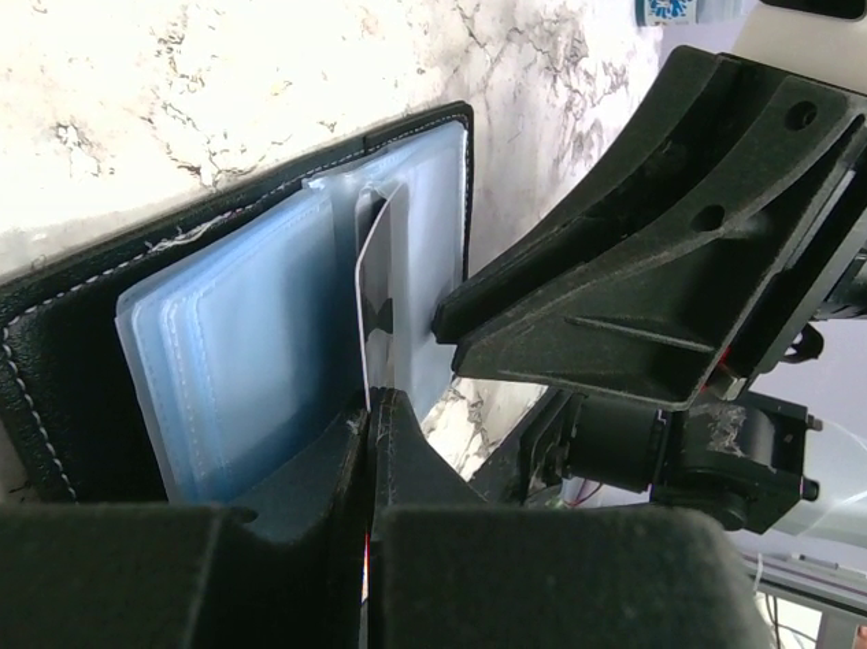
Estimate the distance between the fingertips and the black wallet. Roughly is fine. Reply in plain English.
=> 8 centimetres from the fingertips.
